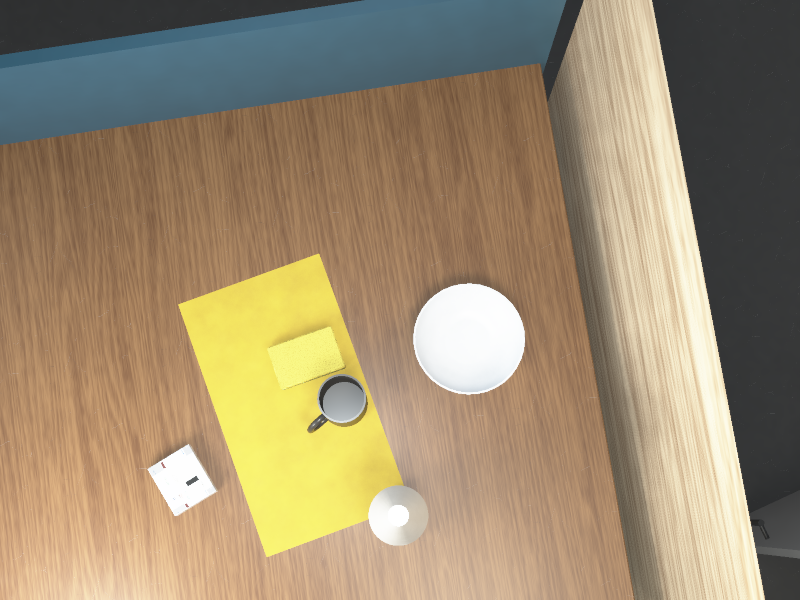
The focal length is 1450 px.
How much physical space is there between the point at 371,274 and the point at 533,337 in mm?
289

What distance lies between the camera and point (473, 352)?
7.875 ft

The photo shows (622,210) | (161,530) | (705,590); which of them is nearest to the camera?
(705,590)

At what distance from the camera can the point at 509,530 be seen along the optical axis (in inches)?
93.00

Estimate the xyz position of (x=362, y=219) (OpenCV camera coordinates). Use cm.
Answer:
(-6.3, -13.5, 243.7)

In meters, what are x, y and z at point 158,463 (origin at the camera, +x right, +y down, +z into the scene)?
(-0.391, 0.265, 2.353)

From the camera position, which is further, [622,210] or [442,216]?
[442,216]

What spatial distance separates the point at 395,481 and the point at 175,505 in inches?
14.09

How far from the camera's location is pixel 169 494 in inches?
92.35

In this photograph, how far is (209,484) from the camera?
2348mm

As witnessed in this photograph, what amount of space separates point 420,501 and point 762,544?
682 millimetres

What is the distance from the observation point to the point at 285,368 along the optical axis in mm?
2376

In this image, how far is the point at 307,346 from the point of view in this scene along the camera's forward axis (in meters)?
2.38

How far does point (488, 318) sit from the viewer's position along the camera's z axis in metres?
2.41

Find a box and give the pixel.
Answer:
(182, 480)

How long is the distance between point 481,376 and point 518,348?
0.253 feet

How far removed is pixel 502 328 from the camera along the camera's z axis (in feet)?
7.87

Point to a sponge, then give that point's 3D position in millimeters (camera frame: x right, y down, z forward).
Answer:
[306, 358], at (-153, 96, 2379)
